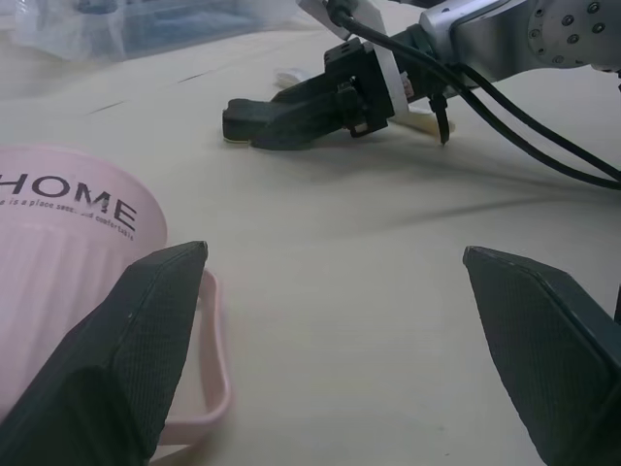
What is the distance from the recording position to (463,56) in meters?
0.253

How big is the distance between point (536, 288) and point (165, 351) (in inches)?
2.83

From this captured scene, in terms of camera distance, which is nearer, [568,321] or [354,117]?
[568,321]

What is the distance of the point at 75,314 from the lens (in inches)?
4.29

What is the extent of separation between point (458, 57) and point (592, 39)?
0.076 metres

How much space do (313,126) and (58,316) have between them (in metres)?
0.213

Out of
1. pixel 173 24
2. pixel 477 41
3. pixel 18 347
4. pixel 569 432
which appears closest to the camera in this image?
pixel 569 432

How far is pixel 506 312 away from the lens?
3.20 inches

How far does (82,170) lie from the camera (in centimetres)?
14.0

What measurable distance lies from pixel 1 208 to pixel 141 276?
8.1 cm

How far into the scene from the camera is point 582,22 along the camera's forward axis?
224 millimetres

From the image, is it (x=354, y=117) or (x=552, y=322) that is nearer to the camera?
(x=552, y=322)

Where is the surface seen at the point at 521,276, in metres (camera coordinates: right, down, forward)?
(0.042, 0.008, 0.076)

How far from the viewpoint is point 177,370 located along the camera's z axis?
8.1 cm

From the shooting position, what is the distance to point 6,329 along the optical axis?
98mm

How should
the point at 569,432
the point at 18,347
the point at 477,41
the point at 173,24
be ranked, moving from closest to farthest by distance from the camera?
1. the point at 569,432
2. the point at 18,347
3. the point at 477,41
4. the point at 173,24

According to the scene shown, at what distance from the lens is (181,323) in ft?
0.272

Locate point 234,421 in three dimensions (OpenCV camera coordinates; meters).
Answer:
(-0.027, 0.068, 0.137)

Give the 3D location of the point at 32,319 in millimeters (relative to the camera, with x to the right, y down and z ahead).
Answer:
(-75, 23, 102)

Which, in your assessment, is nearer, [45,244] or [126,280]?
[126,280]

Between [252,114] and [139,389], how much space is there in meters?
0.252

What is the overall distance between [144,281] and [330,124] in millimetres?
230

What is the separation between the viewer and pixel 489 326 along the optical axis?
90 mm
